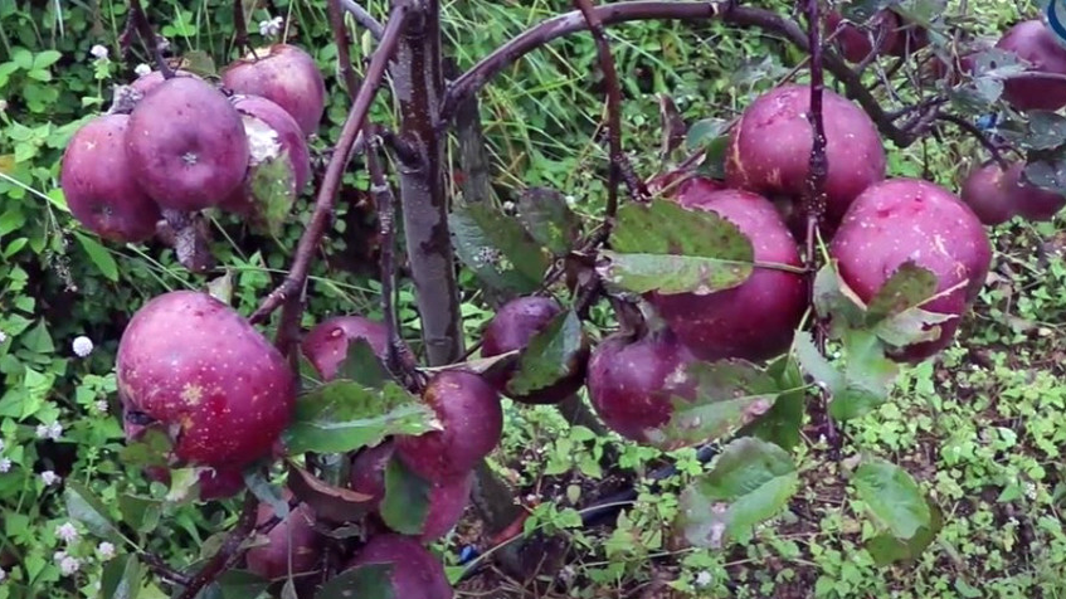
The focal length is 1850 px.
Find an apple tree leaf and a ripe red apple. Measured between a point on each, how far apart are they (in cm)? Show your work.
Apple tree leaf: at (738, 493), depth ≈ 88.9 cm
Ripe red apple: at (918, 242), depth ≈ 87.9 cm
Difference across the image ≈ 14.7 cm
Depth difference = 88.9 - 87.9 = 1.0 cm
Straight-line distance = √(difference across the image² + depth difference²) = √(14.7² + 1.0²) = 14.7 cm
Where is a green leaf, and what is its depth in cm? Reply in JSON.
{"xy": [675, 251], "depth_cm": 89.9}
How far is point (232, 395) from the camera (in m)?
0.87
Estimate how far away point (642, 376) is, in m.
0.99
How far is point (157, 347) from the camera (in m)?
0.88
